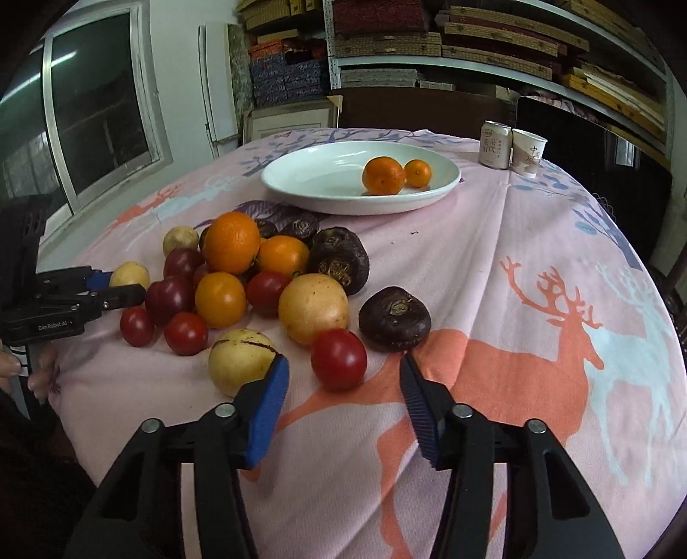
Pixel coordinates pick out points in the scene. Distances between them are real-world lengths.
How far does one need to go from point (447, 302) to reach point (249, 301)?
13.1 centimetres

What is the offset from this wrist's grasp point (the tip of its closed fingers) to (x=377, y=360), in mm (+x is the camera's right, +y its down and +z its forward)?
(16, 0, 11)

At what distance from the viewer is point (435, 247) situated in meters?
0.22

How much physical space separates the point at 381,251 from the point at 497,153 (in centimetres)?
37.3

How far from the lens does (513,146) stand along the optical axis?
36.8cm

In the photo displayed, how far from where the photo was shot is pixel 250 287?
0.17m

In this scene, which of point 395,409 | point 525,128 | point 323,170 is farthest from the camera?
point 525,128

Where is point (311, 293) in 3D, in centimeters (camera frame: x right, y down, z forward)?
(-1.9, 0.0, 14.8)

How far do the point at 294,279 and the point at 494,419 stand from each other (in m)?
0.14

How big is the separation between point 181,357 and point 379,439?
0.13 metres

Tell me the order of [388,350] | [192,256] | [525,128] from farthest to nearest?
[525,128]
[192,256]
[388,350]

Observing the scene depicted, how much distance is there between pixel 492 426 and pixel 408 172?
285 mm

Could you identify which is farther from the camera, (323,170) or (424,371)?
(323,170)

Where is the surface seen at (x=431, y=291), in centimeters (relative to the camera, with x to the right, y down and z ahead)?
(6.0, -0.1, 17.8)

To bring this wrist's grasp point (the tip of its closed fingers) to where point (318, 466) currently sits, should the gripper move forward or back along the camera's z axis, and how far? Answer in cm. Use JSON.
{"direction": "back", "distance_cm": 3.1}

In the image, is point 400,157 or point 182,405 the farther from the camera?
point 400,157

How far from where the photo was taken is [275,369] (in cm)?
10.3

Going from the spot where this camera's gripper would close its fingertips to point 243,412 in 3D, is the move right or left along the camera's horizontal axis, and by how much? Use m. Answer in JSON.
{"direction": "left", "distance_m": 0.034}

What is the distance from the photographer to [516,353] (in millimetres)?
132

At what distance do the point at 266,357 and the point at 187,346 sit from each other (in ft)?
0.20

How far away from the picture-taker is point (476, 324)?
5.97 inches

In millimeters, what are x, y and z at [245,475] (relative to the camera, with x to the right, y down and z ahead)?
(-46, 83, 93)

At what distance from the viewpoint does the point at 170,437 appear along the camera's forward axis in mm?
63

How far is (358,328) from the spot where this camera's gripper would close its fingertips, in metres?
0.04

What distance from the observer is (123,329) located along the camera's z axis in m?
0.14

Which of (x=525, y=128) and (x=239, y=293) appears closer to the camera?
(x=239, y=293)

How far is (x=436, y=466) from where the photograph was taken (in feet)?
0.20
